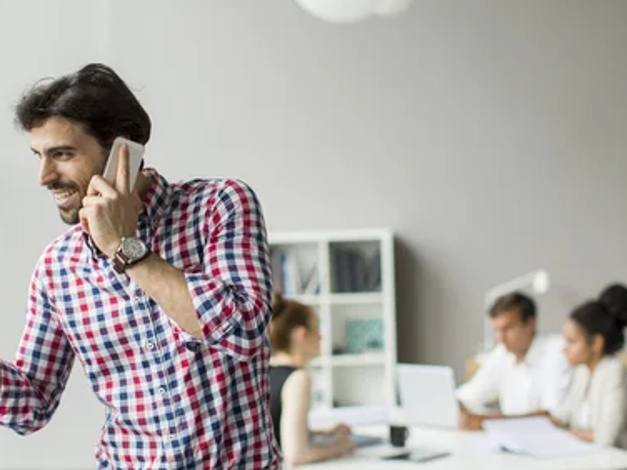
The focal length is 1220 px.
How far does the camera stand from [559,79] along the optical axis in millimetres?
8350

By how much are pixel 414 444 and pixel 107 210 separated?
3.15m

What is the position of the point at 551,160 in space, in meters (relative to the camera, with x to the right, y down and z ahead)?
(1.61, -0.50, 8.31)

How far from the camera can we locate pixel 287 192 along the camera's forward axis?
325 inches

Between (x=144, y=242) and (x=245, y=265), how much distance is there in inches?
7.3

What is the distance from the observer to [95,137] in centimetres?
203

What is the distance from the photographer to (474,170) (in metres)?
8.30

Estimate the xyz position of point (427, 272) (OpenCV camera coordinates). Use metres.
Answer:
(0.77, 0.25, 8.23)

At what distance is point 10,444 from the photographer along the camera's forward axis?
26.9ft

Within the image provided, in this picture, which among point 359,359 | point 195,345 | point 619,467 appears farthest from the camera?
point 359,359

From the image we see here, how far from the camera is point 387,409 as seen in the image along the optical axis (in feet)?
16.9

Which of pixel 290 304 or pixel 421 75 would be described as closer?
pixel 290 304

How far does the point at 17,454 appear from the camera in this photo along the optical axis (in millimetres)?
8192

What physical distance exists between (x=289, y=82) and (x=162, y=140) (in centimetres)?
95

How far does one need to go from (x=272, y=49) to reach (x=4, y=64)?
1843mm

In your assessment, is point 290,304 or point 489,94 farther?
point 489,94

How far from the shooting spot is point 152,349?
203 centimetres

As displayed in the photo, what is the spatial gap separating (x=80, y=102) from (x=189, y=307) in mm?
423

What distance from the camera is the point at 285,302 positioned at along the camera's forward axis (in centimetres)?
468

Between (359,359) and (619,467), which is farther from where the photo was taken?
(359,359)

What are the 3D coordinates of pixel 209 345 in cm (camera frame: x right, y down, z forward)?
(-17, 18, 196)

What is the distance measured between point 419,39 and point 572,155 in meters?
1.31

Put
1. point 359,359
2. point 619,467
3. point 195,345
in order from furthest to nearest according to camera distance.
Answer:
1. point 359,359
2. point 619,467
3. point 195,345
